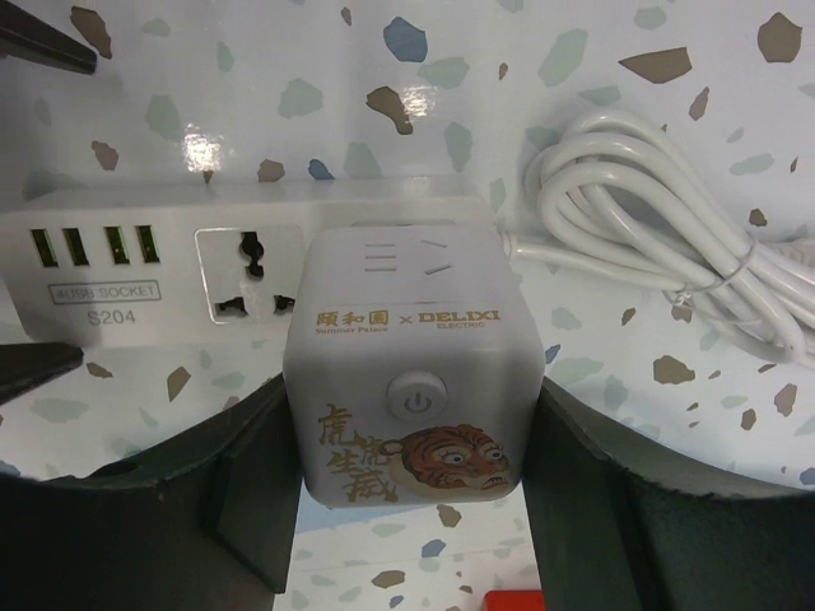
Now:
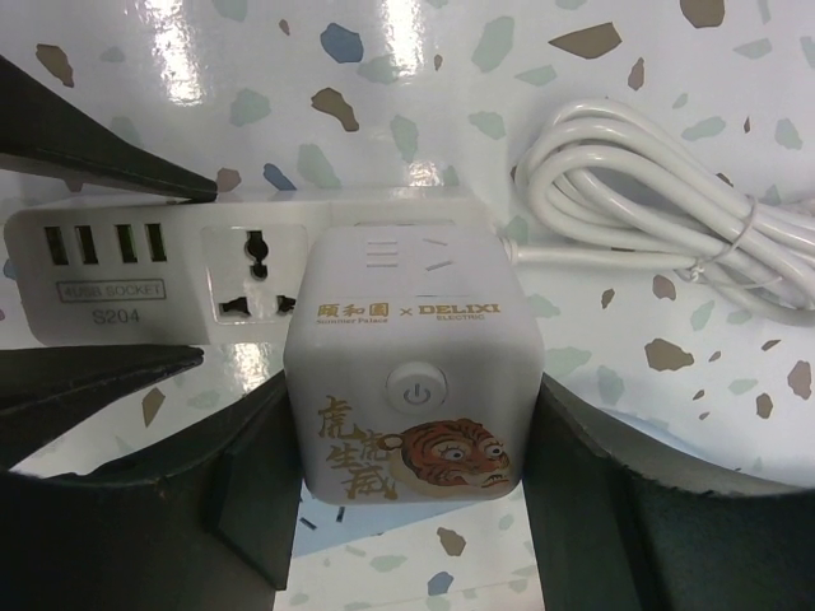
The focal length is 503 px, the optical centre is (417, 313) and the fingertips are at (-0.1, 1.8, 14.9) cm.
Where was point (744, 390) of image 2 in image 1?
[734, 405]
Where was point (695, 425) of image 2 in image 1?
[684, 432]
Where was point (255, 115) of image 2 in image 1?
[305, 108]
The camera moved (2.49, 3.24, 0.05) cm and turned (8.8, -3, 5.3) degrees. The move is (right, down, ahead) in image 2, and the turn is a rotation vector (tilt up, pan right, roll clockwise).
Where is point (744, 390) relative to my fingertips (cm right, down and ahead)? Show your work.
Same point in image 1: (734, 405)
Lens distortion: small
With the camera's turn undone = (734, 405) rotated by (-8.8, 3, -5.3) degrees = (797, 459)
Shift in y = 459 - 390 = 69 px
Pixels from centre = 459 - 313 = 146 px
Depth = (focal length · move down - pixels from centre · move ahead) / shift = (503 · 3.24 - 146 · 0.05) / 69 = (1629.72 - 7.3) / 69 = 1622.42 / 69 = 23.5 cm
Right of the camera ≈ 15.5 cm
Down from the camera ≈ 3.6 cm
Offset = (right, down, depth) - fingertips = (15.5, 3.6, 23.5) - (-0.1, 1.8, 14.9) = (15.6, 1.8, 8.6) cm
Between the fingers? no
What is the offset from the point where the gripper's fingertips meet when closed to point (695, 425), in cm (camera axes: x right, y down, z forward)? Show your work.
Same point in image 1: (684, 432)
Lens distortion: small
With the camera's turn undone = (684, 432) rotated by (-8.8, 3, -5.3) degrees = (747, 493)
Shift in y = 493 - 425 = 68 px
Pixels from centre = 493 - 313 = 180 px
Depth = (focal length · move down - pixels from centre · move ahead) / shift = (503 · 3.24 - 180 · 0.05) / 68 = (1629.72 - 9) / 68 = 1620.72 / 68 = 23.8 cm
Right of the camera ≈ 13.3 cm
Down from the camera ≈ 5.4 cm
Offset = (right, down, depth) - fingertips = (13.3, 5.4, 23.8) - (-0.1, 1.8, 14.9) = (13.4, 3.6, 8.9) cm
Between the fingers? no
